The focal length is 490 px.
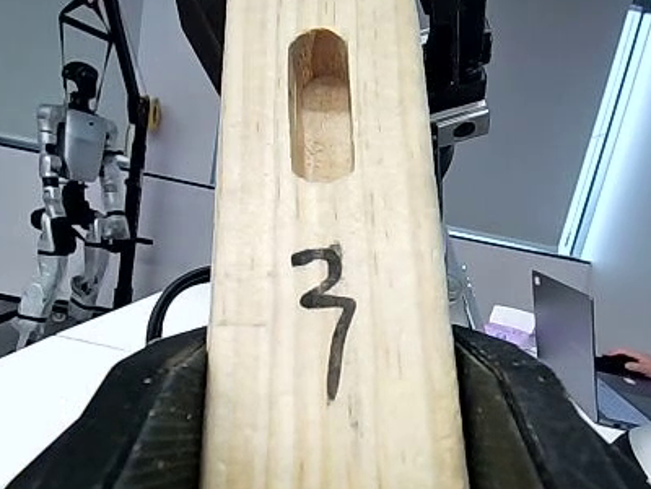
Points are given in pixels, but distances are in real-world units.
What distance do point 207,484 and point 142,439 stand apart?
0.052 ft

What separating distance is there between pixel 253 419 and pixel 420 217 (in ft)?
0.14

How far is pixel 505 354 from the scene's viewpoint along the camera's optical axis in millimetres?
76

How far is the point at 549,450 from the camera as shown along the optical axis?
59 mm

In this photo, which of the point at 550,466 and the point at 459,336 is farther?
the point at 459,336

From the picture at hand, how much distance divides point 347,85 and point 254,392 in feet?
0.21

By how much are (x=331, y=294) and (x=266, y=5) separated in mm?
65

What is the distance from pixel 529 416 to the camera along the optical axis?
6.2 centimetres

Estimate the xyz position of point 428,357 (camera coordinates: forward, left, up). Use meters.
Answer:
(0.075, -0.016, -0.018)

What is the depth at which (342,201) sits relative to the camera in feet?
0.29

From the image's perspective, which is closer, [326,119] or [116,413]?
[116,413]

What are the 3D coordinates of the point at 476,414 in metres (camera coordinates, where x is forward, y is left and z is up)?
(0.072, -0.023, -0.026)

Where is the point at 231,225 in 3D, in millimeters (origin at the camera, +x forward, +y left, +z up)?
(89, 17, 3)

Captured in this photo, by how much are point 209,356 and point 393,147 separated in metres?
0.05

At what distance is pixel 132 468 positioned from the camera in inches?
2.33

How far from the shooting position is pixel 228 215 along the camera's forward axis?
0.297ft

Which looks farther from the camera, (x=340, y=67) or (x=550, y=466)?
(x=340, y=67)

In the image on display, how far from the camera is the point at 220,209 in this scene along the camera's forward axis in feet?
0.30

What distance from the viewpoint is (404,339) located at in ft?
0.25

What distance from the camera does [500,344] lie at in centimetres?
8.0

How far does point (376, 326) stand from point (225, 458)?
0.03m
